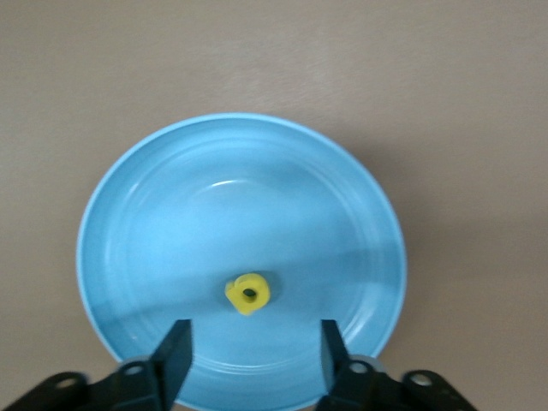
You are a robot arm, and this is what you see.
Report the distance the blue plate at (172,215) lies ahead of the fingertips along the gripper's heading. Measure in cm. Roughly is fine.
5 centimeters
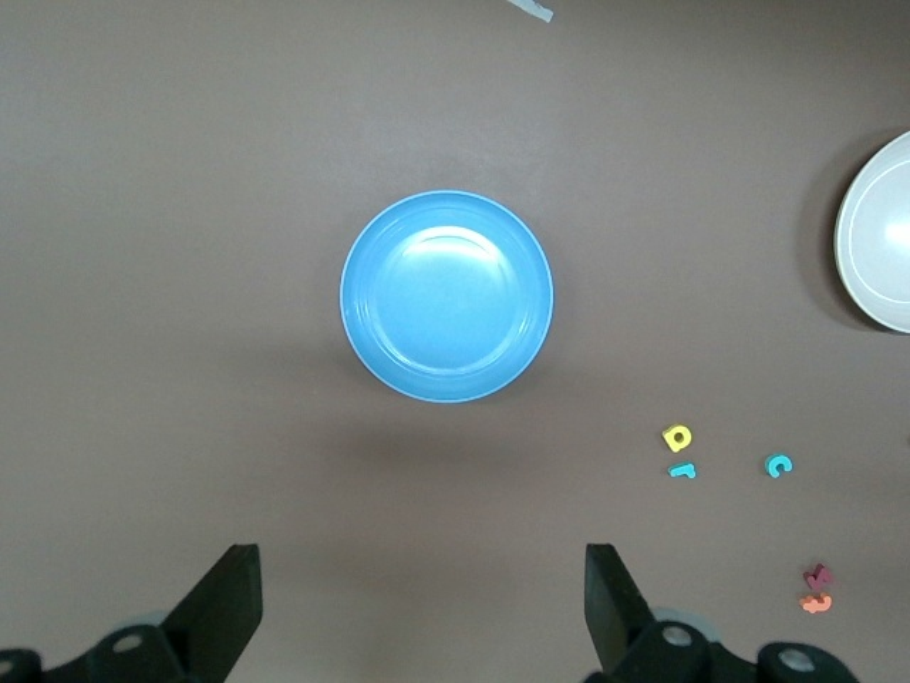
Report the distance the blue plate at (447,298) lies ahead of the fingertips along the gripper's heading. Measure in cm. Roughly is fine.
37 centimeters
